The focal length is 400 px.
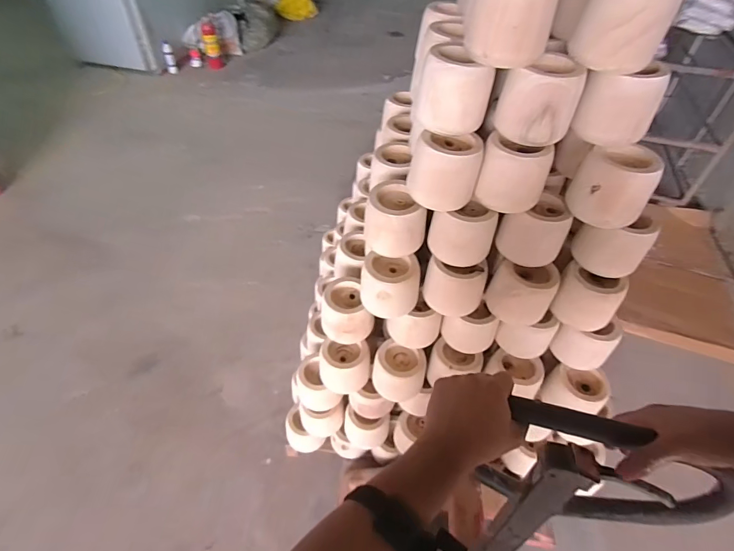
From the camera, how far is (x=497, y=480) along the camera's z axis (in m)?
0.568

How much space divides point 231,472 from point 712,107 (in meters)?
2.776

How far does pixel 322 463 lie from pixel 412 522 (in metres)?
1.088

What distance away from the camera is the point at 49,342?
1.647 m

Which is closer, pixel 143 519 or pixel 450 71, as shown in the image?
pixel 450 71

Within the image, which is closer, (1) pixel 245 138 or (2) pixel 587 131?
(2) pixel 587 131

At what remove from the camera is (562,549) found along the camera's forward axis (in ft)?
4.293

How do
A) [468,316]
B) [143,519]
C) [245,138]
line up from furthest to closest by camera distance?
[245,138], [143,519], [468,316]

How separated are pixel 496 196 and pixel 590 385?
1.761 ft

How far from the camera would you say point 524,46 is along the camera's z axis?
0.640 meters

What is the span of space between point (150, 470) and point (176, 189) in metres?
1.362

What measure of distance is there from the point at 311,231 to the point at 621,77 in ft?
5.162

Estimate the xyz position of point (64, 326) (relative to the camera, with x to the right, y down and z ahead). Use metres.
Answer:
(-1.288, 0.213, 1.693)

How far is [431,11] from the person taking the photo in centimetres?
88.5

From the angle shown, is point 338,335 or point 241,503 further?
point 241,503

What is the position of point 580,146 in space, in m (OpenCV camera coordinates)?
(0.449, -0.271, 0.840)

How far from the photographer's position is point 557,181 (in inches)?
36.66

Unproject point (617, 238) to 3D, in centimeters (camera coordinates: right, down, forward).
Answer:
(51.7, -7.7, 83.0)

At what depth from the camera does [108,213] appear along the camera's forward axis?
198.5 centimetres

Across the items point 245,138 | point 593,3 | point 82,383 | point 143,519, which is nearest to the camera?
point 593,3

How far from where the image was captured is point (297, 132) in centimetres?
266.4

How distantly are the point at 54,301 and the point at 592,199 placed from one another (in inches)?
81.59

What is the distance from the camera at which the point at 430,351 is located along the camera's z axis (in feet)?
3.450
